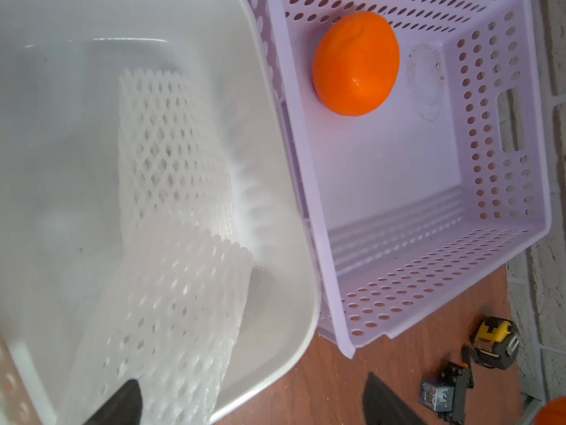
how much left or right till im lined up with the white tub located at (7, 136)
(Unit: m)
left: 0.149
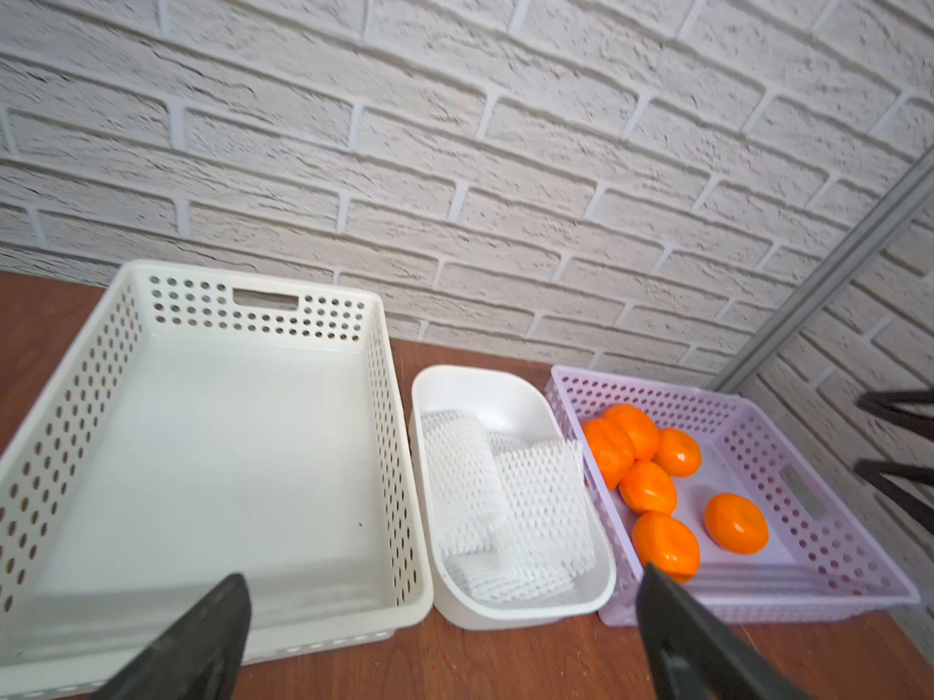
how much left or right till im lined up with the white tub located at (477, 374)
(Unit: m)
right: 0.036
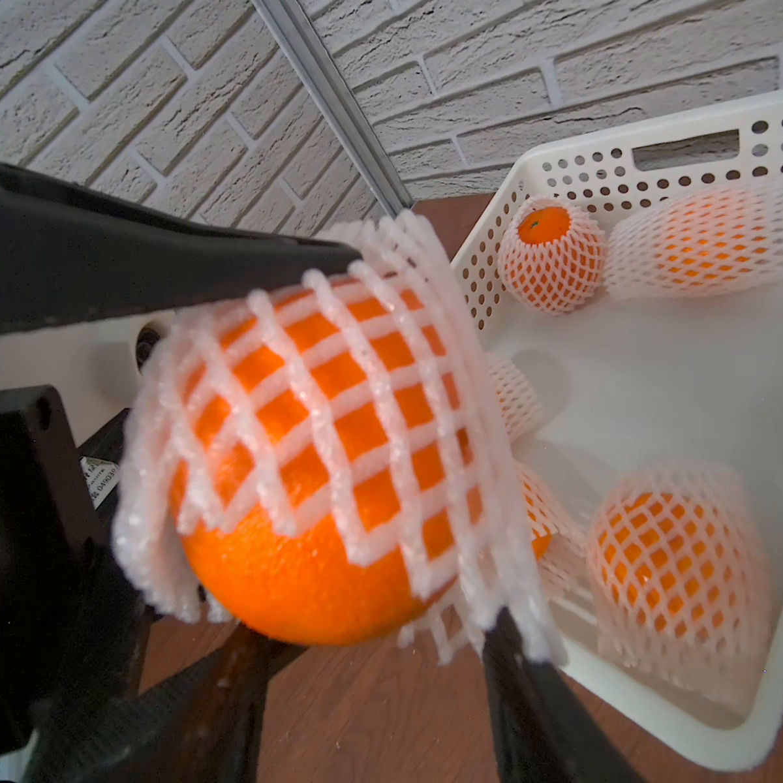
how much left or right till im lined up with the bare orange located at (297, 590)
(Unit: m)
left: 0.014
